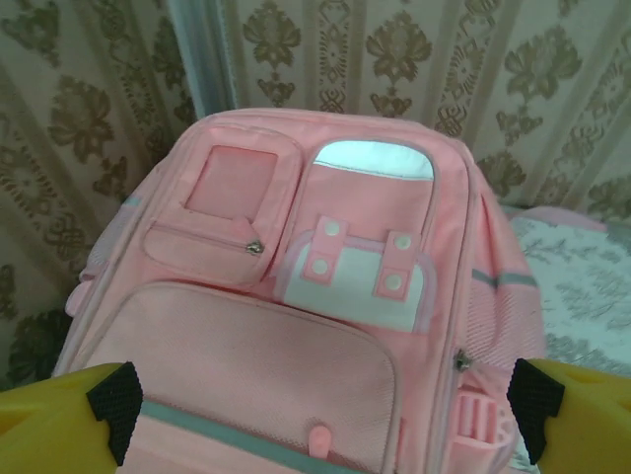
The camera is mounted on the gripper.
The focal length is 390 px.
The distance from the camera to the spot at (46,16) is 27.0 centimeters.
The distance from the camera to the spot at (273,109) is 39.1 centimeters.
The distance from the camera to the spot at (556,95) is 38.7 centimeters.
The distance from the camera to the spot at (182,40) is 41.0 centimeters.
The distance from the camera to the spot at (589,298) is 37.9 centimeters.
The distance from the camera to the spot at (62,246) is 32.2 centimeters.
